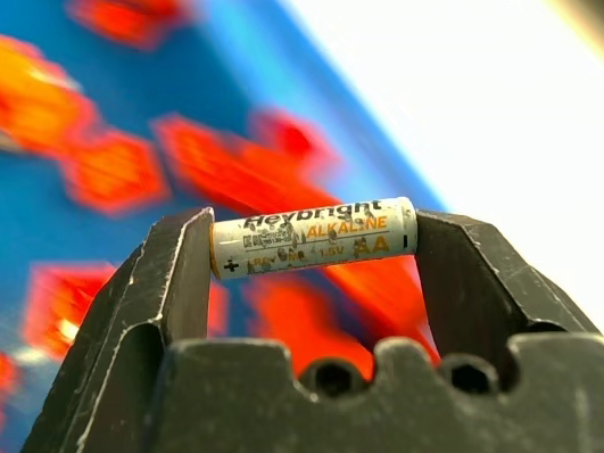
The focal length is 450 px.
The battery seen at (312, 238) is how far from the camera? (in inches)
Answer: 4.1in.
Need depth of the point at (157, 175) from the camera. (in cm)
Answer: 20.4cm.
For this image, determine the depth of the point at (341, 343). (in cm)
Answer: 18.4cm.
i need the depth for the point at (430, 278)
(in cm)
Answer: 10.0cm.
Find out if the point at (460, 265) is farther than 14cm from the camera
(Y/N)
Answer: N.
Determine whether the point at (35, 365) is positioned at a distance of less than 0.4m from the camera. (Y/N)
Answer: Y.
